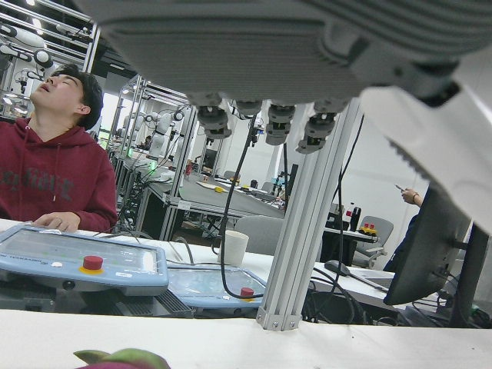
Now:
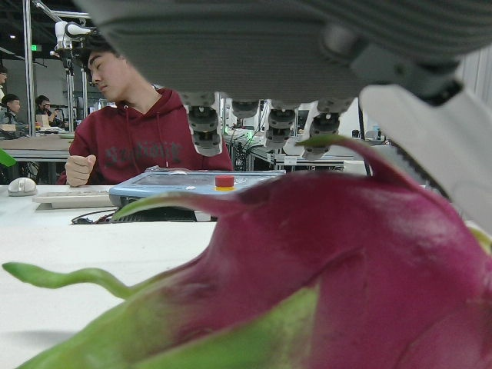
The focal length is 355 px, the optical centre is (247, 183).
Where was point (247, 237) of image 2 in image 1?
out of view
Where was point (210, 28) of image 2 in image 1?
moved
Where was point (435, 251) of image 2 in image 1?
out of view
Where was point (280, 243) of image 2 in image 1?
out of view
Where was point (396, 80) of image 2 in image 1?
on the gripper
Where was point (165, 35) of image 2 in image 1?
on the gripper
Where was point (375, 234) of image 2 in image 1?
out of view
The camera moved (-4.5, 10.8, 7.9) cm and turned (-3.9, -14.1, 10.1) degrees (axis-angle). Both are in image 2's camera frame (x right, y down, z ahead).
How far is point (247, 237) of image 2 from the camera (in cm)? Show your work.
Same point in image 1: out of view, so can't triangulate
Depth by eye ≈ 12.8 cm
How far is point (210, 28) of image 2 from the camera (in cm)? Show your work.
Same point in image 1: it moved, so can't triangulate
Depth by eye ≈ 8.9 cm
